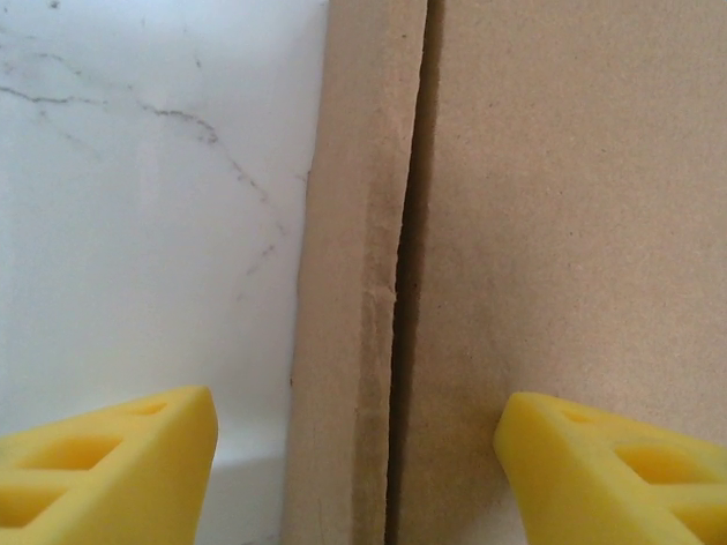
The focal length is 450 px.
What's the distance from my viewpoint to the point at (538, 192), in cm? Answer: 10.4
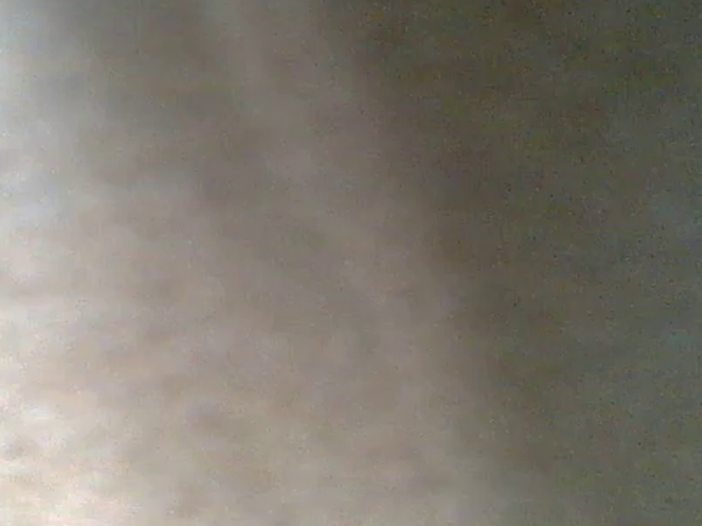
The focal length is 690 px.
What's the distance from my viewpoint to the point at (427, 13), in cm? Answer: 2.5
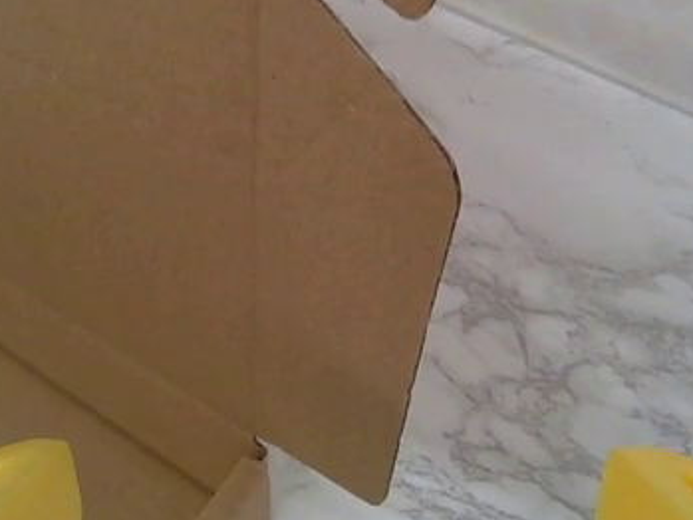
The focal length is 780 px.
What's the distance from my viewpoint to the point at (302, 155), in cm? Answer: 14.4
